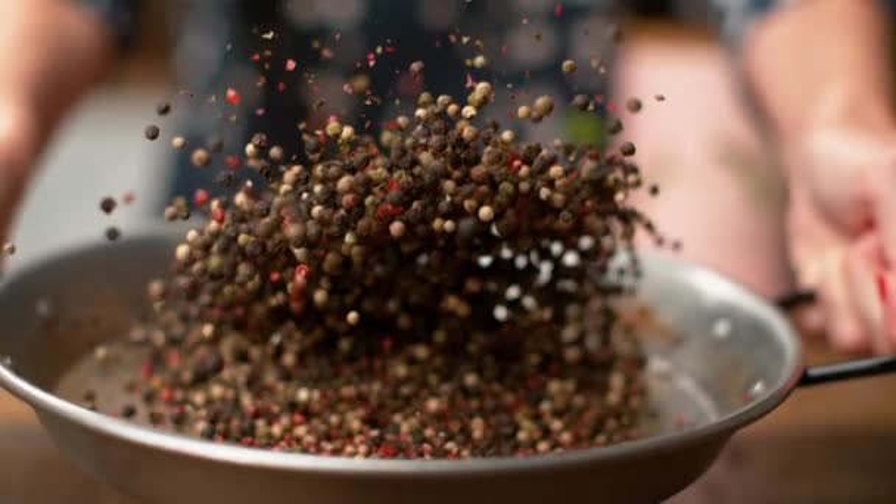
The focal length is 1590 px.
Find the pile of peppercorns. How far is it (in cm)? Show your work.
Position in the image: (403, 295)
Opposite edges: (133, 335), (632, 264)
Span in the image = sqrt((632 - 133)^2 + (335 - 264)^2) = 504 px
Real span ≈ 16.5 cm
Depth = focal length * real span / span in the image = 1590 * 16.5 / 504 = 52.1 cm
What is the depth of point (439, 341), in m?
0.538
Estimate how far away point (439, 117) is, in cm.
49.1
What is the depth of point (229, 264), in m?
0.504
